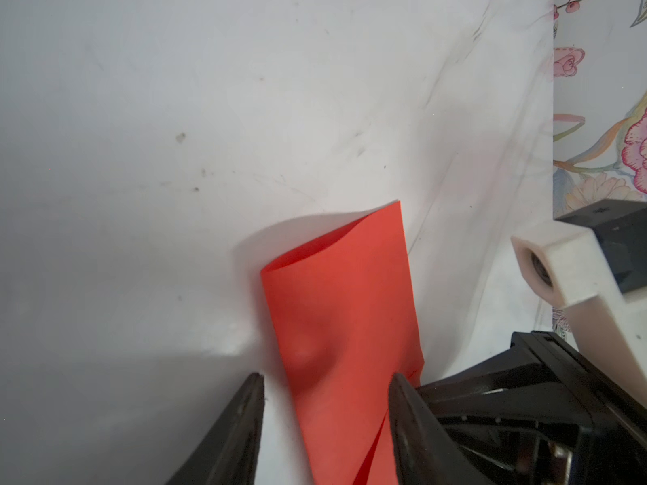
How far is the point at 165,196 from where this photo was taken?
75mm

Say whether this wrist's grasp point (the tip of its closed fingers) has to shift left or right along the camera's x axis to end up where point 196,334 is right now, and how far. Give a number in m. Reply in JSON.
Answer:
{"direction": "left", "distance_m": 0.039}

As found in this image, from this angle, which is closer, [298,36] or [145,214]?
[145,214]

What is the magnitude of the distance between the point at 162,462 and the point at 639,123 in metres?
0.711

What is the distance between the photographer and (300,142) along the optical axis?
0.104m

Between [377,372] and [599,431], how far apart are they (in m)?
0.092

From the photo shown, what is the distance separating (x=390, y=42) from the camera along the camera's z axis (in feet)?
0.459

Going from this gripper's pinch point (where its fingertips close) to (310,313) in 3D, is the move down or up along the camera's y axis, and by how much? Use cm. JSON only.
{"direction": "up", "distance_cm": 2.3}

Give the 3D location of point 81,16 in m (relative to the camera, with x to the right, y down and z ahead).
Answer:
(-0.055, -0.048, 0.061)

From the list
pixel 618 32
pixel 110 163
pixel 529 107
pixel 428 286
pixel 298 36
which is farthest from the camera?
pixel 618 32

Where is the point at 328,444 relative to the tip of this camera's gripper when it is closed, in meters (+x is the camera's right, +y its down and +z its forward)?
(0.002, 0.032, 0.022)

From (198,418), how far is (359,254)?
8.2 cm

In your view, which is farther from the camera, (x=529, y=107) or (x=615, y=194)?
(x=615, y=194)

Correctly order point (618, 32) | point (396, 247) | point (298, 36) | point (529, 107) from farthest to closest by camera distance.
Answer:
1. point (618, 32)
2. point (529, 107)
3. point (396, 247)
4. point (298, 36)

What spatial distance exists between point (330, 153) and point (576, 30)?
636 mm

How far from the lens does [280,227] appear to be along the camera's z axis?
101mm

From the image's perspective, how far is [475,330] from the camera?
24.9cm

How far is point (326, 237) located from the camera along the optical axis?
0.115 metres

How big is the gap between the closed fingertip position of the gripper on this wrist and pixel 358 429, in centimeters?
5.2

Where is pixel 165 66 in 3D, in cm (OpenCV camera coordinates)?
(-4.2, -4.4, 7.3)

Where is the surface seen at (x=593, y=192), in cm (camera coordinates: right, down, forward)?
(50.2, -8.7, 49.6)

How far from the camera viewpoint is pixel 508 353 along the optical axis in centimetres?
16.2

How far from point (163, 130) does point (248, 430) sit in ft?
0.268

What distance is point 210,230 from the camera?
0.084 m

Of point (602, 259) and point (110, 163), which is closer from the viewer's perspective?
point (110, 163)

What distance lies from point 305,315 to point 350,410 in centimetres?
5.4

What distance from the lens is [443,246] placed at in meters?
0.194
